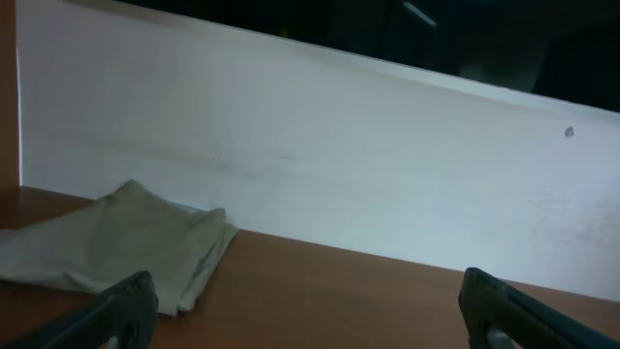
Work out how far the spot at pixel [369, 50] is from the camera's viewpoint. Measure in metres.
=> 0.615m.
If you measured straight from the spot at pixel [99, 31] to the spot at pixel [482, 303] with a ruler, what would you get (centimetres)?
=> 71.3cm.
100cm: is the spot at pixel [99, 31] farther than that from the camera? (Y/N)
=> N.
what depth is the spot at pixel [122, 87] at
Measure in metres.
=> 0.592m.
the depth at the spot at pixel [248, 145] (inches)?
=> 24.4in.
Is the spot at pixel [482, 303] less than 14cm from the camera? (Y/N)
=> Y.
